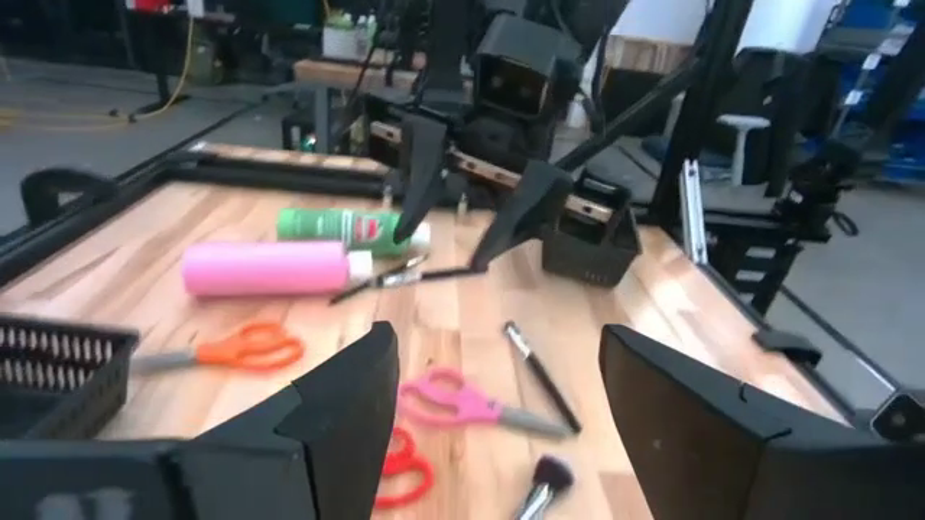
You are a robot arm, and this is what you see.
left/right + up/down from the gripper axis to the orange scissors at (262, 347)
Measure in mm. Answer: 172 to the left, then 133 down
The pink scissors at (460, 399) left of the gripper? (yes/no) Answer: yes
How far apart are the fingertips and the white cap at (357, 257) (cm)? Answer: 36.9
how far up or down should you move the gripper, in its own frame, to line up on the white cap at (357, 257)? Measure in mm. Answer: 96 down
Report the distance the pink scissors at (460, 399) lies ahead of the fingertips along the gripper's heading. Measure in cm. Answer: 19.7
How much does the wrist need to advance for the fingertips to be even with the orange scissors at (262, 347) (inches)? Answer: 9.0
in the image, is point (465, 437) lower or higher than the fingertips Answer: lower
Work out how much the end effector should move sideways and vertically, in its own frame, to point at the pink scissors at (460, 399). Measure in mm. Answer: 15 to the left, then 158 down
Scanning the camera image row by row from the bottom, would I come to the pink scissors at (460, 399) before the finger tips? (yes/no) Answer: yes
